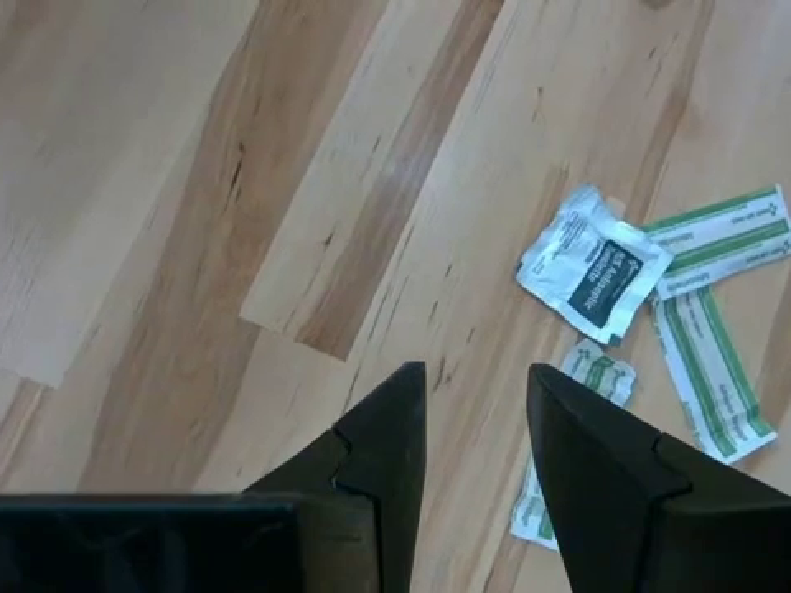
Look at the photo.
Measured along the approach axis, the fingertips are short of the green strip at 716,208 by 0.155 metres.
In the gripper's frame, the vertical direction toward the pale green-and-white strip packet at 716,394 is down.
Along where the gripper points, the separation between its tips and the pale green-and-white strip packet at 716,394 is 0.119 metres.
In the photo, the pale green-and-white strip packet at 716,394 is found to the right of the gripper.
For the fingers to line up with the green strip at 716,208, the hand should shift 0.125 metres to the right.
